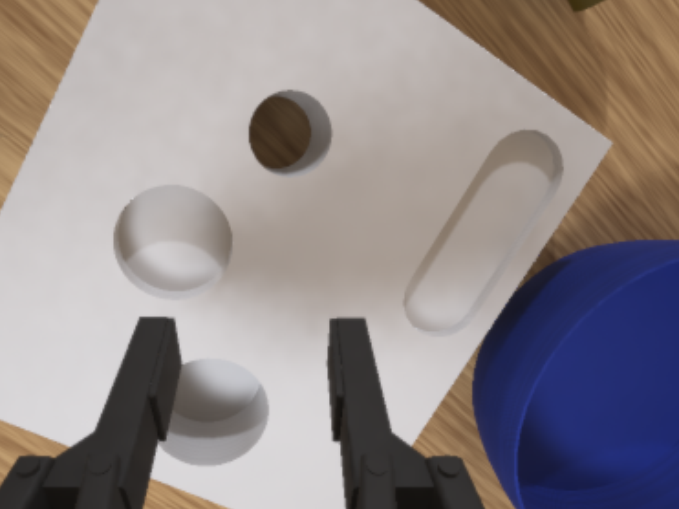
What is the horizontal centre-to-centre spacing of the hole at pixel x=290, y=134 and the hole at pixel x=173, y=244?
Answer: roughly 53 millimetres
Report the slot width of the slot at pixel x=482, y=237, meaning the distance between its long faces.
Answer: roughly 31 millimetres
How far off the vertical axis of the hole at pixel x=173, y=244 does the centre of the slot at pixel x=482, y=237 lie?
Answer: roughly 111 millimetres
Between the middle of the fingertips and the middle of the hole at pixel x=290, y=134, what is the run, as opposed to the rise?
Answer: roughly 60 millimetres
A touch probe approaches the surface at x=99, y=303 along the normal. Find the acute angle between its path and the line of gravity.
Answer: roughly 0 degrees
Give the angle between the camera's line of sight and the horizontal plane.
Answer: roughly 72 degrees
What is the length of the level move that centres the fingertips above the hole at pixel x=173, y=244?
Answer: roughly 32 millimetres
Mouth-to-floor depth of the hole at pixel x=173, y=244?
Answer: roughly 10 millimetres
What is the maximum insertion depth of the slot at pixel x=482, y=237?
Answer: roughly 6 millimetres
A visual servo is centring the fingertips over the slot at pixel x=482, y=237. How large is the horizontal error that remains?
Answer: roughly 89 millimetres
